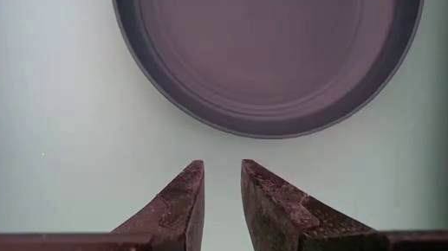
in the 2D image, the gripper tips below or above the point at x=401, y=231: Above
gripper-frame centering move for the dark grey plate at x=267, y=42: Right 3 centimeters, up 4 centimeters
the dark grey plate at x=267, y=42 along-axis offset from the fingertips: 10 centimeters
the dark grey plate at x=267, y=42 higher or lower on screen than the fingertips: Higher
